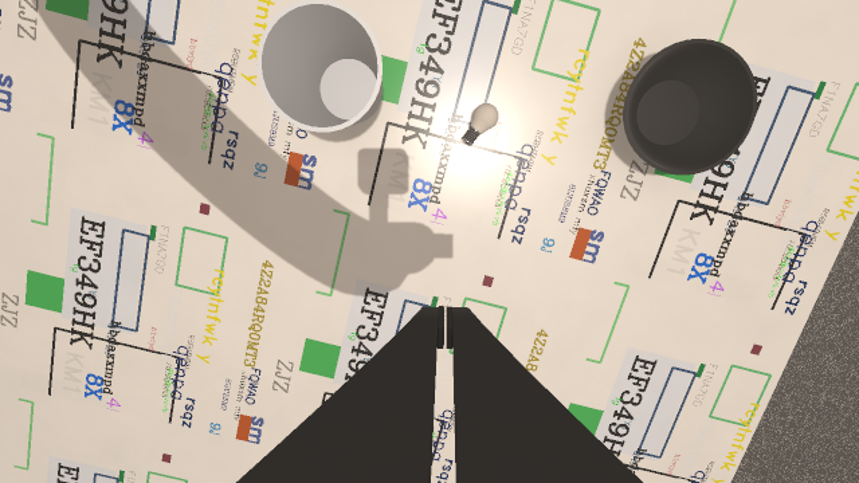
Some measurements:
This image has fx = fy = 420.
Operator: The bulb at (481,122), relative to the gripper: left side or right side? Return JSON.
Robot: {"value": "right"}
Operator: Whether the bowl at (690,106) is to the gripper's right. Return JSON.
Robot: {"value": true}
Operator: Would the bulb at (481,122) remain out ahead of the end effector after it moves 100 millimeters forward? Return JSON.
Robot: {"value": true}
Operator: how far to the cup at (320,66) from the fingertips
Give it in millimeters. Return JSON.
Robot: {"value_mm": 271}
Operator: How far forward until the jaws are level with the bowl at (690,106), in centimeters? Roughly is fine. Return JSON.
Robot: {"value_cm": 24}
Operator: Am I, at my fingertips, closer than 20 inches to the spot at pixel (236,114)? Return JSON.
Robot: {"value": true}
